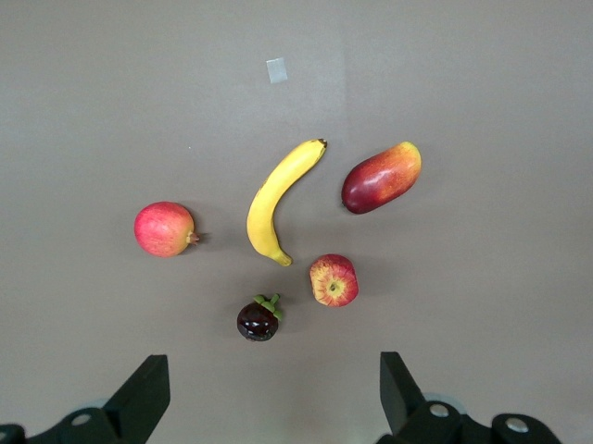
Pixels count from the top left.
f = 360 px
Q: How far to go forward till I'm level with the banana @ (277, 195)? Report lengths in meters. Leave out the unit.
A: 0.335
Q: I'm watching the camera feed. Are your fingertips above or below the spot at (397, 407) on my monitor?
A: above
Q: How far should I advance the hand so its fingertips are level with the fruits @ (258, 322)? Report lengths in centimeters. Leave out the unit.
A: 34.4
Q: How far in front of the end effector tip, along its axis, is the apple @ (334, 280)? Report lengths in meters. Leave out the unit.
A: 0.321
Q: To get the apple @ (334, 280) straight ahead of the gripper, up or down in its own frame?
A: down
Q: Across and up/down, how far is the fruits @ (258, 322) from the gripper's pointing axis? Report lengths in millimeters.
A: left 50 and down 107
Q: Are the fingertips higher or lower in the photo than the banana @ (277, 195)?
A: lower
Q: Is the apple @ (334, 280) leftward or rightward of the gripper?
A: right
